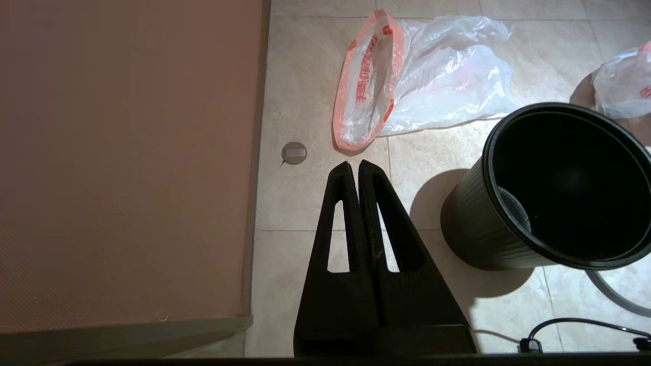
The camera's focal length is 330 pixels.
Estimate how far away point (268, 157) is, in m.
0.768
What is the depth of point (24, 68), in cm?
20.1
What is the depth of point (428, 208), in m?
0.743
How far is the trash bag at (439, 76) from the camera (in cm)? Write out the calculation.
Real span ≈ 42.9 cm
Opposite edges: (340, 81), (511, 74)
Apparent span = √((511 - 340)² + (81 - 74)²) = 171 px
Distance = focal length · real span / apparent span = 330 · 42.9 / 171 = 82.8 cm
